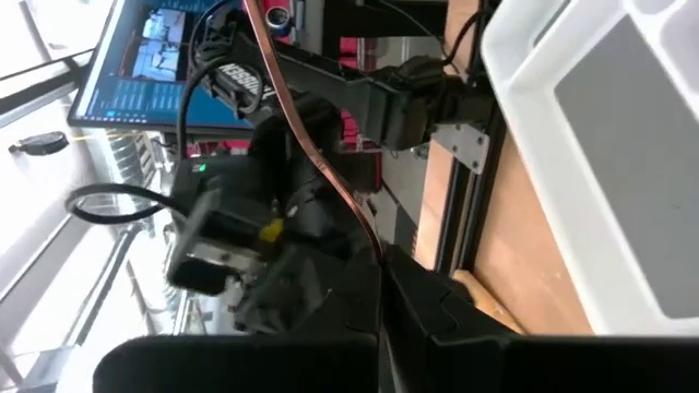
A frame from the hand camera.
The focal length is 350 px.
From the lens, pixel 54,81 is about 7.1 feet away.
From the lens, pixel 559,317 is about 1.2 feet away.
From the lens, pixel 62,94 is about 7.5 feet away.
